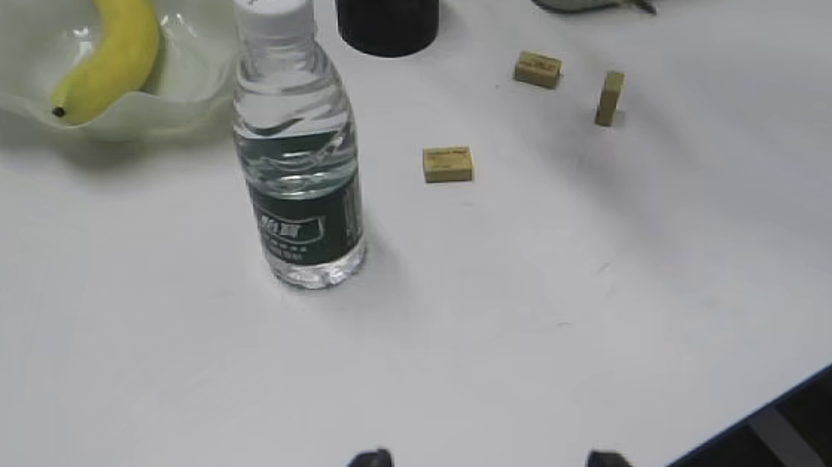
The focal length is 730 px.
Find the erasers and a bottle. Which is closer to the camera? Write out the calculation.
Erasers: pixel (445, 162), depth ≈ 48.0 cm
Bottle: pixel (301, 156), depth ≈ 34.4 cm
Depths: 34.4 < 48.0
Answer: bottle
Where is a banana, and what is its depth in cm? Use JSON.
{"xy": [116, 45], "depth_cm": 48.0}
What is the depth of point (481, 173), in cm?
49.3
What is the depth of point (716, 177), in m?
0.506
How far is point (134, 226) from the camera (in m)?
0.444
